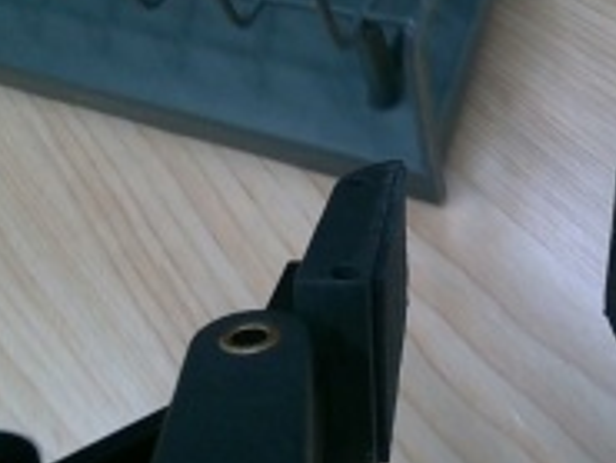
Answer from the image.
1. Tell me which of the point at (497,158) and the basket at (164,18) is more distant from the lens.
The basket at (164,18)
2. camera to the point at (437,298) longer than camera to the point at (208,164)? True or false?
False
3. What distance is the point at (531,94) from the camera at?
197 mm
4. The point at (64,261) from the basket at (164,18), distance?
76 mm
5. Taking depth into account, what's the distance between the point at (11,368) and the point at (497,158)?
134 mm
